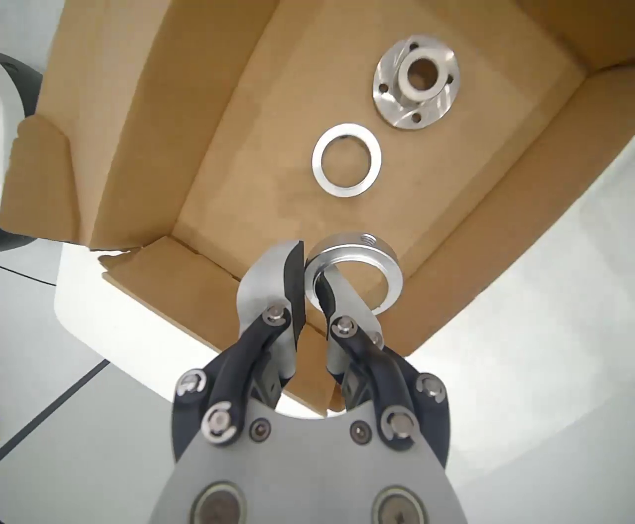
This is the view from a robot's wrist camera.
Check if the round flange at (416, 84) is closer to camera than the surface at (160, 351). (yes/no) Yes
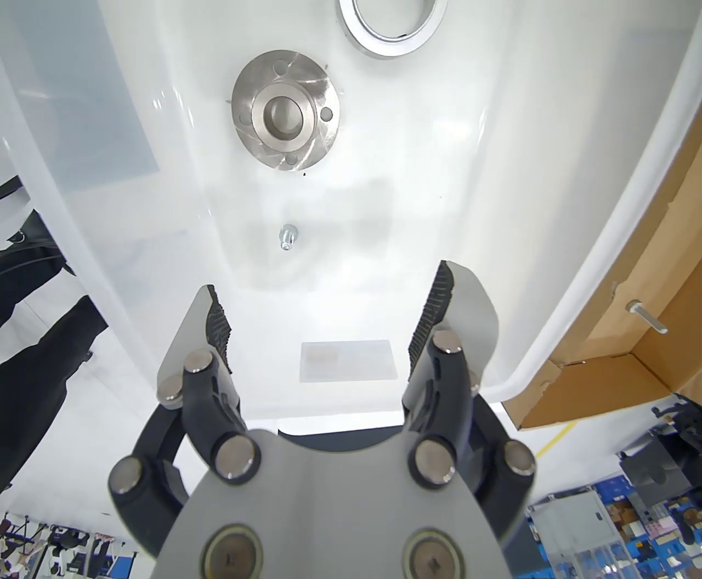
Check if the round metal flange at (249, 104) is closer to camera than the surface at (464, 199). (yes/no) Yes
